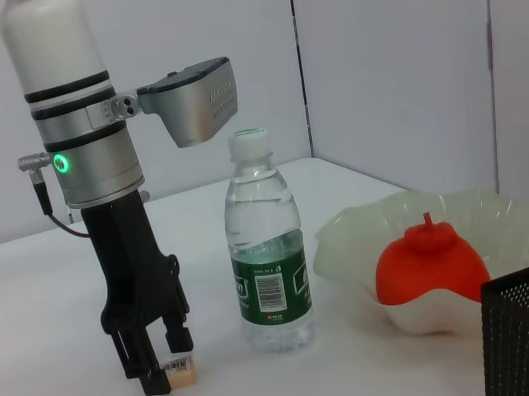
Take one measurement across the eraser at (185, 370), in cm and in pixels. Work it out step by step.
Actual size ≈ 2.2 cm
Edges: (167, 376), (195, 368)
Size in the image = √((195 − 167)² + (376 − 368)²) = 29 px
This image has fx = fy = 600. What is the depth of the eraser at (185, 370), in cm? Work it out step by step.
Depth = focal length × actual size / size in the image = 600 × 2.2 / 29 = 45.5 cm
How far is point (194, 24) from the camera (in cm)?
89.8
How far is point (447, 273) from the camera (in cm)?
47.2
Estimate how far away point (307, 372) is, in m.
0.461
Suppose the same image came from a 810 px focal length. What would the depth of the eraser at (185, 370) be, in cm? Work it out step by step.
Depth = focal length × actual size / size in the image = 810 × 2.2 / 29 = 61.4 cm
